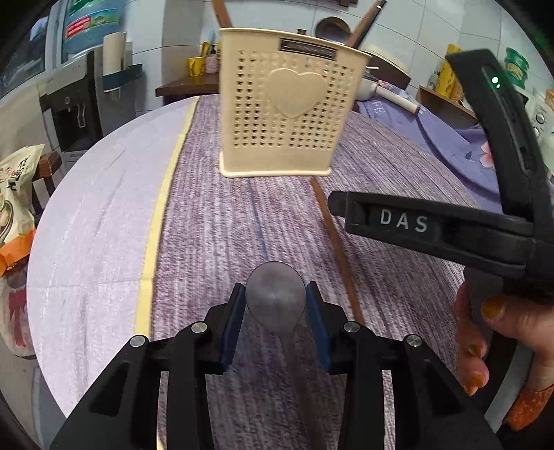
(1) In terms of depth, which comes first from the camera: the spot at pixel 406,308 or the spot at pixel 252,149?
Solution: spot at pixel 406,308
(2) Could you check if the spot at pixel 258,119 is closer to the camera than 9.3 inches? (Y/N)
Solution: Y
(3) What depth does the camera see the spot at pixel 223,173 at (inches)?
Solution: 8.6
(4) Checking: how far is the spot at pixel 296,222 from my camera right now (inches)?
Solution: 7.4
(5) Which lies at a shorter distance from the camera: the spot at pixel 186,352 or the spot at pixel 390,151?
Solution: spot at pixel 186,352
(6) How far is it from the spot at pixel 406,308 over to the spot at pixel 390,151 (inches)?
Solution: 12.9
